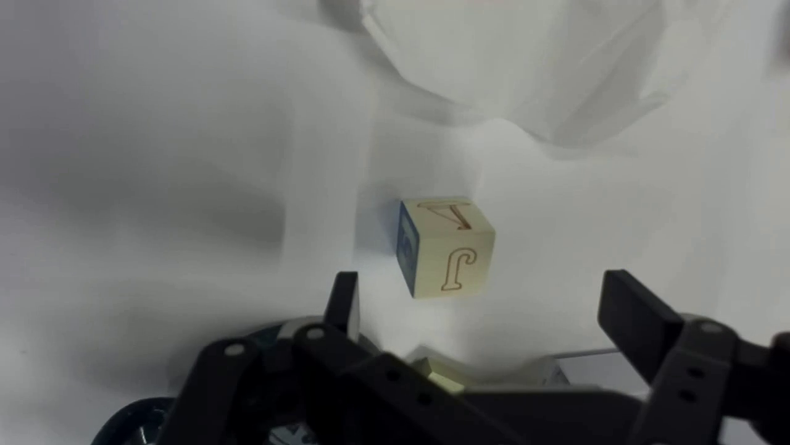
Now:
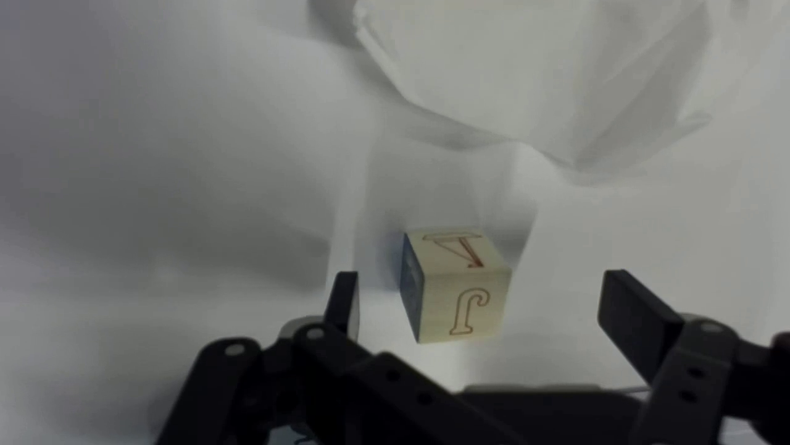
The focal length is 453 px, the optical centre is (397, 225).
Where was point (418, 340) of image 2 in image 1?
[413, 295]
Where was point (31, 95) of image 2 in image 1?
[74, 72]
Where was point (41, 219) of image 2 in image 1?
[78, 185]
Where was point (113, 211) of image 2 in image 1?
[142, 178]
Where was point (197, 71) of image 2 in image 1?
[220, 52]
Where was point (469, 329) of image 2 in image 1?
[458, 285]
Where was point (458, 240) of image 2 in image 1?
[449, 207]
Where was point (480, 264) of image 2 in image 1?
[468, 227]
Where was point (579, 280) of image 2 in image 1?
[556, 246]
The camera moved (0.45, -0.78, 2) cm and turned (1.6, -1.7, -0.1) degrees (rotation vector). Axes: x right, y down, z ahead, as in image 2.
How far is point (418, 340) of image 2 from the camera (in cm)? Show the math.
In image 1: (413, 295)
Lens distortion: small
Corrected for the turn = (413, 295) rotated by (-1.6, 1.7, 0.1) degrees = (426, 308)
Disparity in y = 308 - 340 = -32 px
Pixels from centre = 308 - 225 = 83 px
Depth = (focal length * move down - pixels from centre * move ahead) / disparity = (453 * (-0.78) - 83 * 2) / (-32) = (-353.34 - 166) / (-32) = -519.34 / (-32) = 16.2 cm
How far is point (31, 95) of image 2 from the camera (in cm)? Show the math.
In image 1: (74, 72)
Lens distortion: small
Corrected for the turn = (74, 72) rotated by (-1.6, 1.7, 0.1) degrees = (97, 88)
Disparity in x = 97 - 31 = 66 px
Pixels from centre = 97 - 397 = -300 px
Depth = (focal length * move right - pixels from centre * move ahead) / disparity = (453 * 0.45 - (-300) * 2) / 66 = (203.85 - (-600)) / 66 = 803.85 / 66 = 12.2 cm
